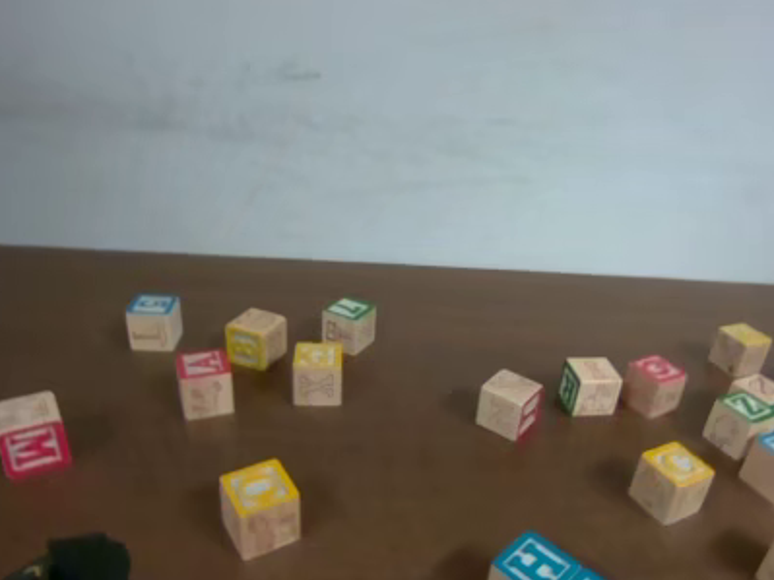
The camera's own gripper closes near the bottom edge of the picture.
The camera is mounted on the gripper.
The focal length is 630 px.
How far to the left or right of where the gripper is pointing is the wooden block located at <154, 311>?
It's 20 centimetres to the left.
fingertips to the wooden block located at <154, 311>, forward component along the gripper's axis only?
Looks like 34 centimetres.
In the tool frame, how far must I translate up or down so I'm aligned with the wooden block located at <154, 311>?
Shift 11 centimetres down.
